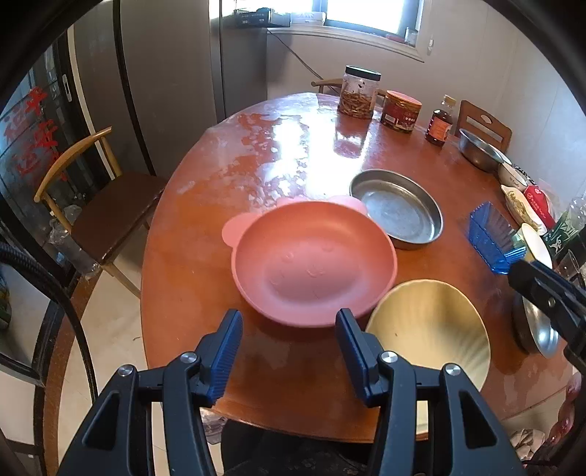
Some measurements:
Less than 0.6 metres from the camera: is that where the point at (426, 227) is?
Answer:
Yep.
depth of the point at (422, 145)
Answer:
The z-distance from the camera to the point at (422, 145) is 0.442 metres.
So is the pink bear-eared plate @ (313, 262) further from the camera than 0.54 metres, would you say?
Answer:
Nope.
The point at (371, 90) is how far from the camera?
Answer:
The distance from the camera to the point at (371, 90) is 0.420 metres.
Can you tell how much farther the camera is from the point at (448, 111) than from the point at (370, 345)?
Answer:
The depth of the point at (448, 111) exceeds that of the point at (370, 345) by 0.298 metres.
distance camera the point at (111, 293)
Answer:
Along the camera's viewing axis, the point at (111, 293) is 0.924 metres out.
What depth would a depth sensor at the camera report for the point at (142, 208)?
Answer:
From the viewpoint of this photo, the point at (142, 208) is 0.706 metres away.
